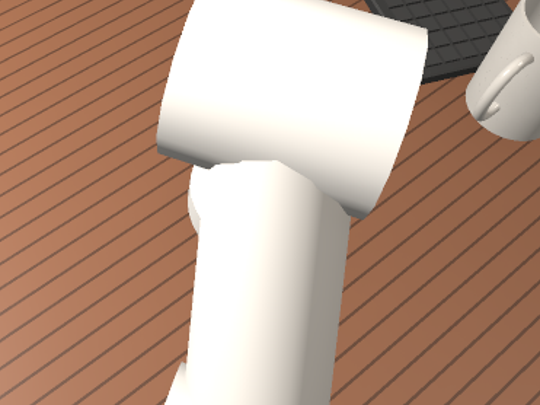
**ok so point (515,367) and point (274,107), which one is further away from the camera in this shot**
point (515,367)

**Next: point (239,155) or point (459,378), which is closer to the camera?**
point (239,155)

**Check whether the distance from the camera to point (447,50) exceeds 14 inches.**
yes

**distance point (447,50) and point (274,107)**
approximately 18.5 inches

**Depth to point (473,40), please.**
approximately 29.0 inches

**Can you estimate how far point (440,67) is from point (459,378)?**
approximately 11.1 inches

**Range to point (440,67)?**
approximately 28.0 inches

